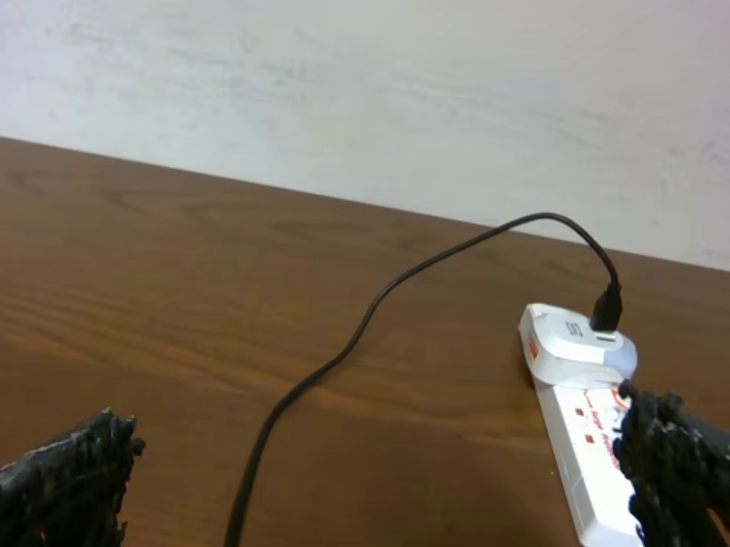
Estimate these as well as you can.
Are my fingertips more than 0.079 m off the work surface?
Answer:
yep
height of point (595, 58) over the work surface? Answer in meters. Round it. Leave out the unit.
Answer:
0.20
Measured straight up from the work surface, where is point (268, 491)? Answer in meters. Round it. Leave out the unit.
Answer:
0.00
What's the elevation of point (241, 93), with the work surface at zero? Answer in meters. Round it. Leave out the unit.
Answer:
0.11
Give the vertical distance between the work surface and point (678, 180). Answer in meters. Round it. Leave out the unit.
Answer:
0.09
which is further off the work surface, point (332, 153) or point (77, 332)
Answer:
point (332, 153)
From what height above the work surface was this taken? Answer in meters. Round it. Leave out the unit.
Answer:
0.24
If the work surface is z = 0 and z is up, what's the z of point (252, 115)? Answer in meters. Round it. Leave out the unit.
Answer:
0.08
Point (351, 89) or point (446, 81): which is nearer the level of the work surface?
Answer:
point (351, 89)
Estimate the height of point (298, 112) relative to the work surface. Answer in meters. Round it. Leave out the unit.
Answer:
0.10
